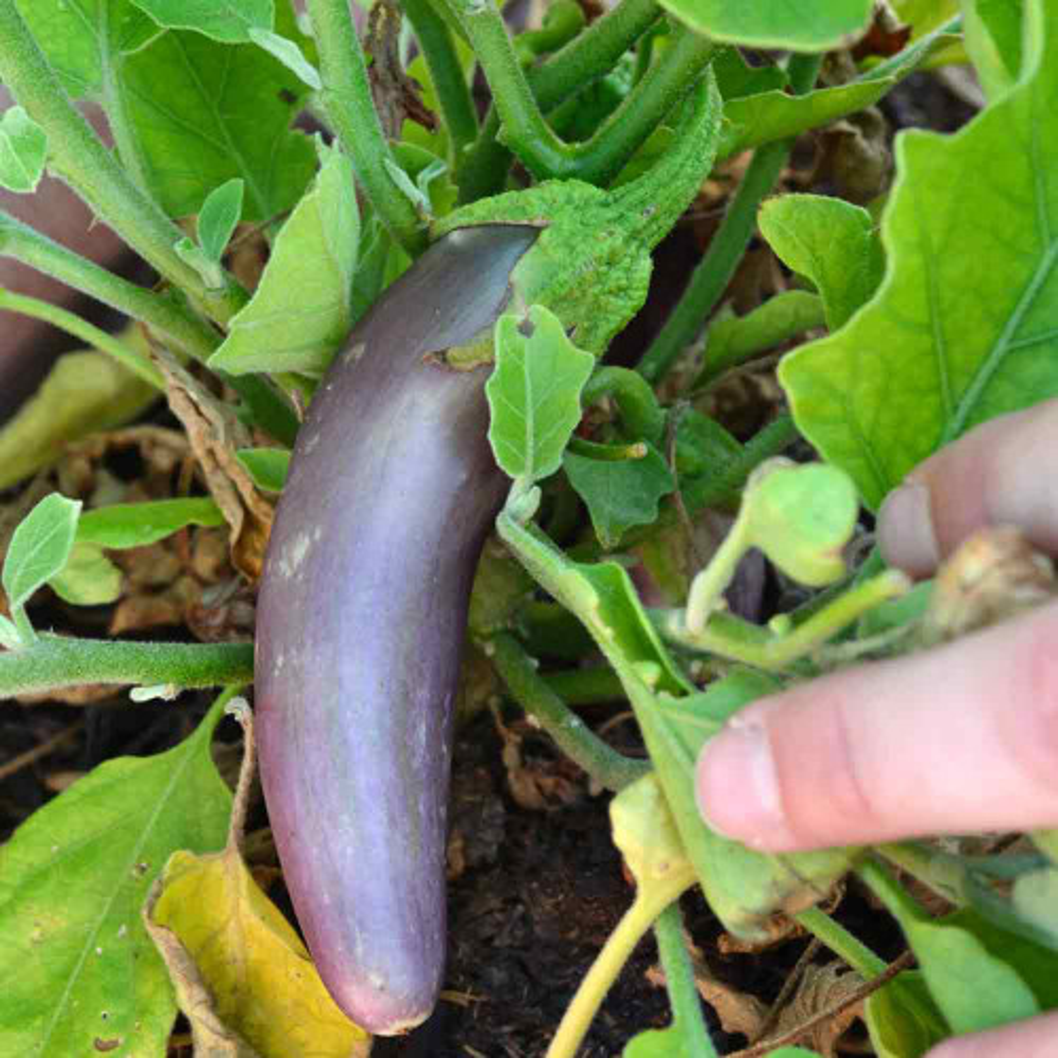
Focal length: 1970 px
In the comparison between the small green leaf near (x=303, y=284) and the curled dry leaf near (x=221, y=462), the closer to the camera is the small green leaf.
The distance between the camera and the purple eggplant near (x=377, y=627) comes out to 30.2 cm.
Taking its longest dimension, the purple eggplant near (x=377, y=627) measures about 12.0 cm.
Between the curled dry leaf near (x=221, y=462) and the small green leaf near (x=303, y=284), the distance is 8.0 cm.
